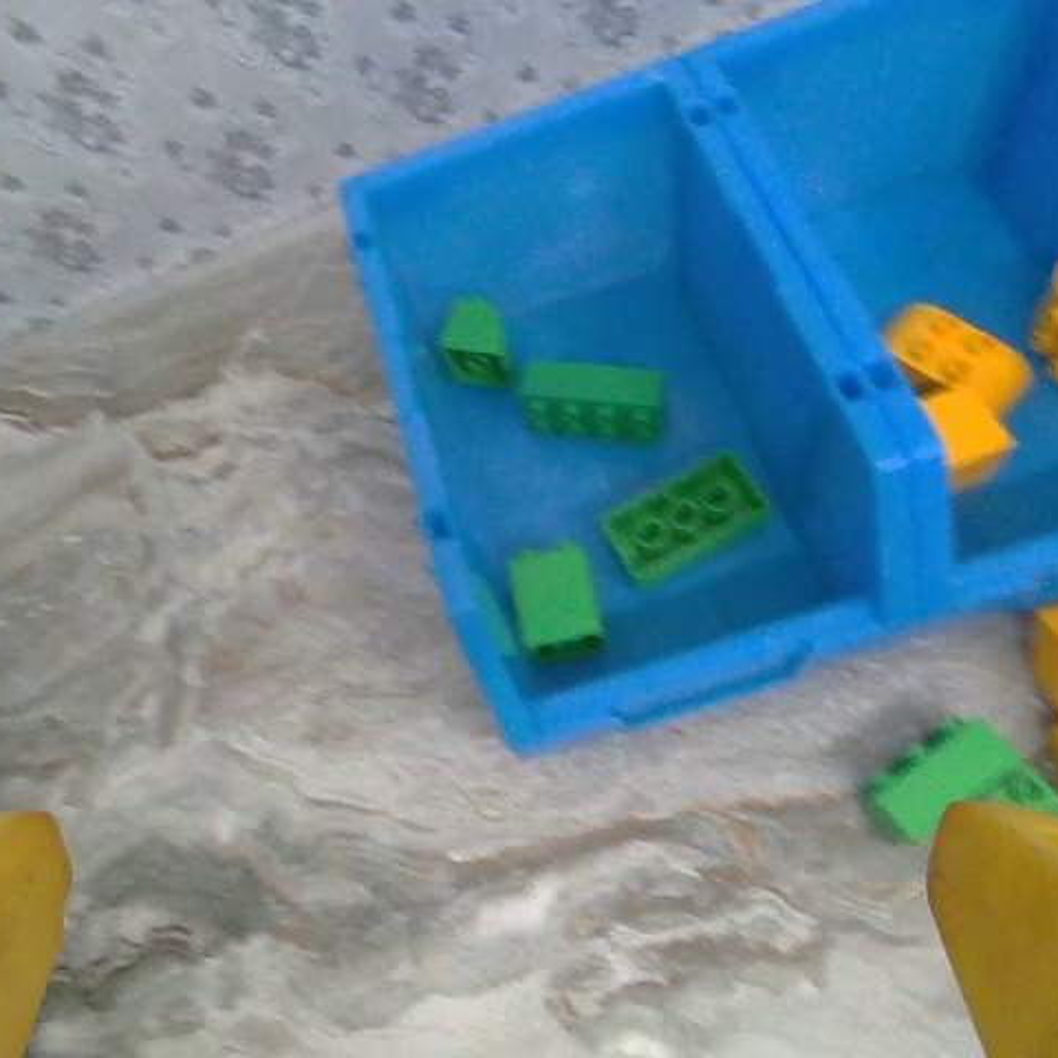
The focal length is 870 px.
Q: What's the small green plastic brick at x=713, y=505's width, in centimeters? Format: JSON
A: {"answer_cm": 3.6}
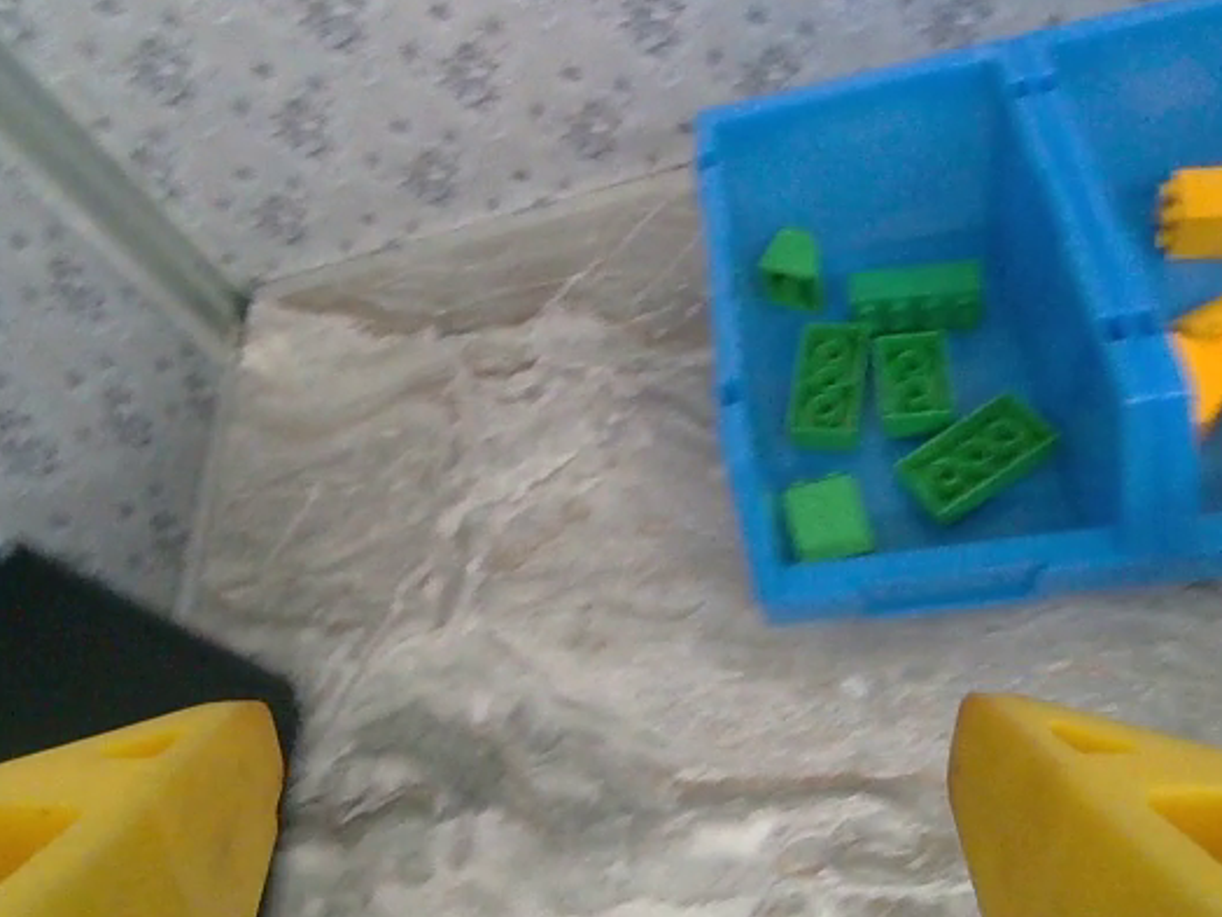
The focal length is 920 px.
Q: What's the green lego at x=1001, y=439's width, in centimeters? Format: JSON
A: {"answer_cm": 3.6}
